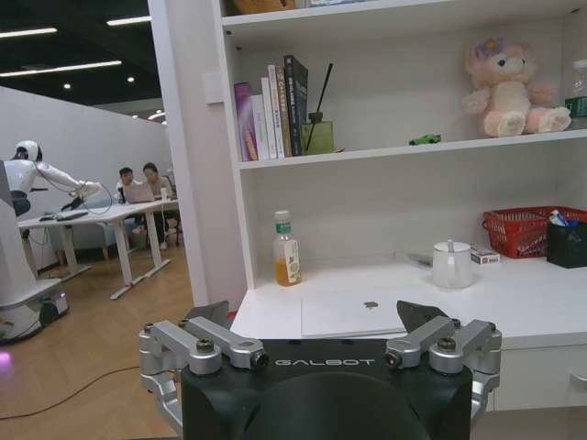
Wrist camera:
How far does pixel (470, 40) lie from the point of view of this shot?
106.8cm

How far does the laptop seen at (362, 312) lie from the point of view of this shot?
76.5cm

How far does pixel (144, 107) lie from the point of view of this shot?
592.7cm

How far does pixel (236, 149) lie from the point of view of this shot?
91.8cm

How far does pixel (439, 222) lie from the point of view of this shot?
118.0cm

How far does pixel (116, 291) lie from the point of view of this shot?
347.3cm

